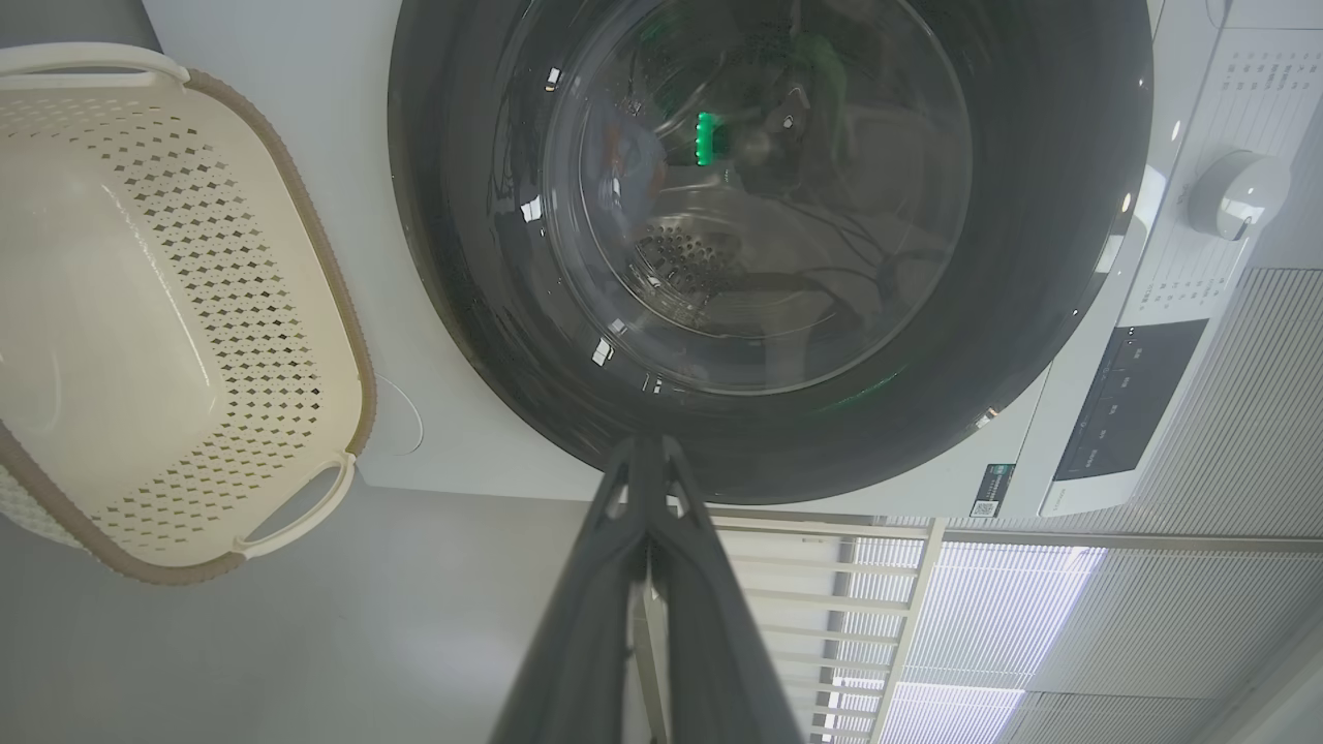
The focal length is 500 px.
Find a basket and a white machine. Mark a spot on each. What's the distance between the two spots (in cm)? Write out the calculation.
Basket: pixel (186, 370), depth ≈ 40.4 cm
White machine: pixel (1049, 461), depth ≈ 40.8 cm
Gap in the image plane ≈ 72.0 cm
Depth gap = 40.8 - 40.4 = 0.4 cm
Distance = sqrt(gap in the image plane^2 + depth gap^2) = sqrt(72.0^2 + 0.4^2) = 72.0 cm
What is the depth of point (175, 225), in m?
0.372
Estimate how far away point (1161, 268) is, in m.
0.326
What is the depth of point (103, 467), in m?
0.341
